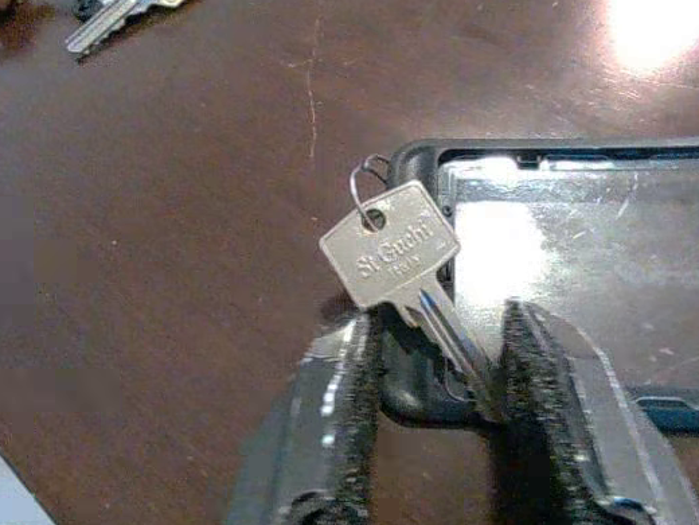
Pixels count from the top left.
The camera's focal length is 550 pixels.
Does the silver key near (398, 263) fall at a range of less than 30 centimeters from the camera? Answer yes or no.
yes
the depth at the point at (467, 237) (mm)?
Close to 132 millimeters.
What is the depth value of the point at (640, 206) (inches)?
The point at (640, 206) sits about 5.0 inches away.
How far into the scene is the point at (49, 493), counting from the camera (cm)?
It's roughly 12.3 centimeters from the lens.
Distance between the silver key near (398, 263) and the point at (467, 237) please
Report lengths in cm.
3.0 centimeters
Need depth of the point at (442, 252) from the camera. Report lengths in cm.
The depth is 10.9 centimeters.
